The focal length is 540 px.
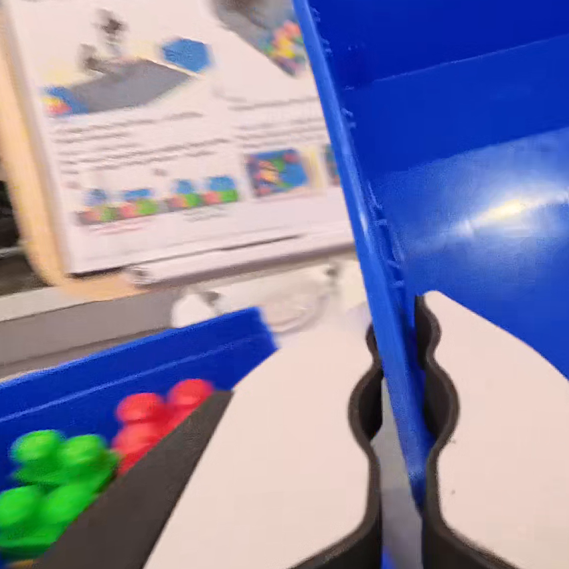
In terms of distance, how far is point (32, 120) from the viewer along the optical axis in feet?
1.559

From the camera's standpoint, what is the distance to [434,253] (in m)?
0.239

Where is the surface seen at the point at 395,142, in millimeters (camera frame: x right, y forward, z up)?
(62, 288, 74)

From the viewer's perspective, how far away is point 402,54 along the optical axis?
0.311 meters

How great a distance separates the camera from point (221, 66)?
47.1 cm

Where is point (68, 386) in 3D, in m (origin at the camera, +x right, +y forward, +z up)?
(-0.145, 0.427, -0.077)

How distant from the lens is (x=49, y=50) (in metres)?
0.475

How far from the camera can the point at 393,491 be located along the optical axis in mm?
376

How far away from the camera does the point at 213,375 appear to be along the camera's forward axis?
0.451 meters

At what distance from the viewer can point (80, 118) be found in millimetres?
473

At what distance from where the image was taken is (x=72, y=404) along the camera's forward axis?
16.97 inches
